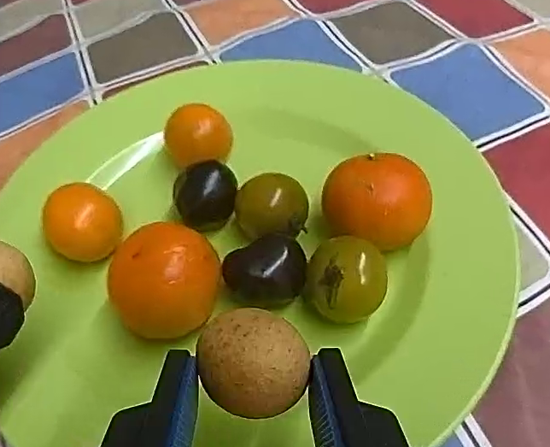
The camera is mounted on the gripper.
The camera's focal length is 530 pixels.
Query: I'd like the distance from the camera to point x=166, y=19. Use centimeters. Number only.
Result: 35.7
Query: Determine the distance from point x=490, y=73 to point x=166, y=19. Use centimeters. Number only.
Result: 22.6
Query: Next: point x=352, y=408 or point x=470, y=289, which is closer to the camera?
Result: point x=352, y=408
